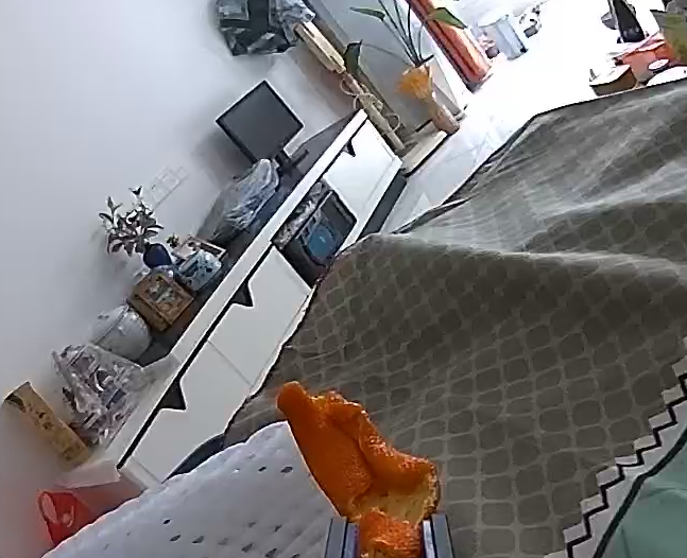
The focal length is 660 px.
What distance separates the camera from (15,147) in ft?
6.547

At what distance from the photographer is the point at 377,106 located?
3.175 metres

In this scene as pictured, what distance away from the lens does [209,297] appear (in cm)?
196.9

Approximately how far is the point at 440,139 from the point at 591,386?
9.992 feet

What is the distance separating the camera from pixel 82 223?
209.8 centimetres

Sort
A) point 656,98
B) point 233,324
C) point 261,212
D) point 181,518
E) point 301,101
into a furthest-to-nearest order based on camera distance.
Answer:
point 301,101, point 261,212, point 233,324, point 656,98, point 181,518

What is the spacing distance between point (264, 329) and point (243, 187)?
2.237ft

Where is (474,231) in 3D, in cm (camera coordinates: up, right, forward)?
(2.4, 6.5, 32.4)

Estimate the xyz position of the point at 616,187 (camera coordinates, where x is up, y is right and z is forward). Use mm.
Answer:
(44, 122, 276)

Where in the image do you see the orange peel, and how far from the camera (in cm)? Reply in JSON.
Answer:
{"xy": [363, 464], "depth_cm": 16.2}

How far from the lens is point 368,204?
2.700 m

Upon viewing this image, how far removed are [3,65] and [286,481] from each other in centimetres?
237.3

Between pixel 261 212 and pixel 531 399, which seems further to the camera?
pixel 261 212

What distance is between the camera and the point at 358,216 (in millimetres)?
2591

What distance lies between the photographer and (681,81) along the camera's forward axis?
30.7 centimetres

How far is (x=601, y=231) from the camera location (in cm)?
24.7

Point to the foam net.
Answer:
[204, 543]

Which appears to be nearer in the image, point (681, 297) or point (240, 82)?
point (681, 297)

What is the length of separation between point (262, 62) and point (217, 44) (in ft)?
0.891
